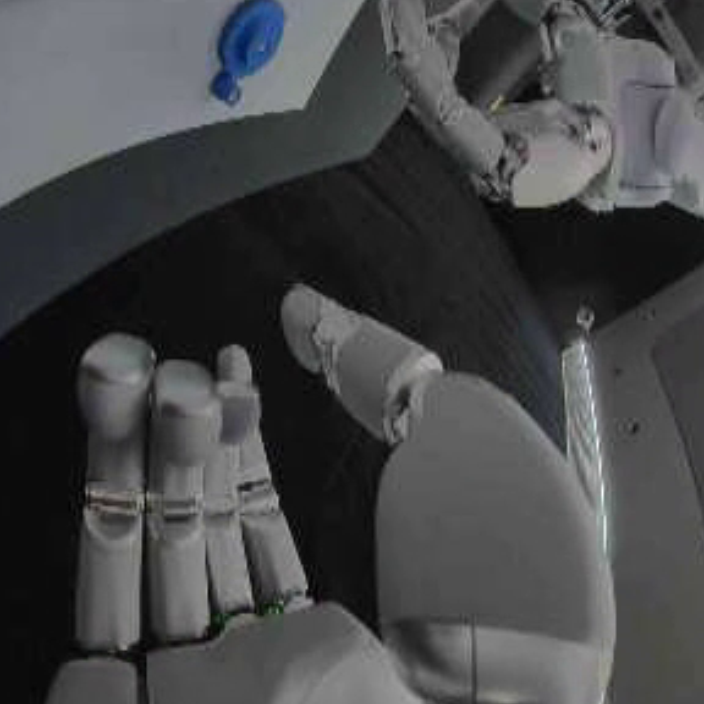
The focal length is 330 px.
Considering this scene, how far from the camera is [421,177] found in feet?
6.528

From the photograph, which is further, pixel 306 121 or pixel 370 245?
pixel 370 245

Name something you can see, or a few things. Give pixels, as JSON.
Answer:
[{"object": "gear", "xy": [250, 30]}]

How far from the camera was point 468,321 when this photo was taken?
174.1 cm

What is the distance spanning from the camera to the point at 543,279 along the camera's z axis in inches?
118.90

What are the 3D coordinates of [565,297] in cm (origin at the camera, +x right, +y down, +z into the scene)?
(218.7, -51.0, 300.3)

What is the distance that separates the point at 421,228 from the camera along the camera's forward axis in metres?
1.742

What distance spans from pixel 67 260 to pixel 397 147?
2.002 m

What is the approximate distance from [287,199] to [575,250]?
289.0 cm

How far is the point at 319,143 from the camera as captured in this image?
0.524 m

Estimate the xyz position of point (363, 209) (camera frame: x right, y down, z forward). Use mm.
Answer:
(56, -511, 1432)

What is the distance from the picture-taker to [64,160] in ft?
0.504

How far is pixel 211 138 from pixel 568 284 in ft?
11.637

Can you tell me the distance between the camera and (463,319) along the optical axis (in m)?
1.711

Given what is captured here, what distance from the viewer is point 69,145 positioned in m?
0.151

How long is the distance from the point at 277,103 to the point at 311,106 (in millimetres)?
90

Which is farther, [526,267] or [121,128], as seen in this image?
[526,267]

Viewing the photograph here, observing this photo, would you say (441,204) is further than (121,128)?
Yes
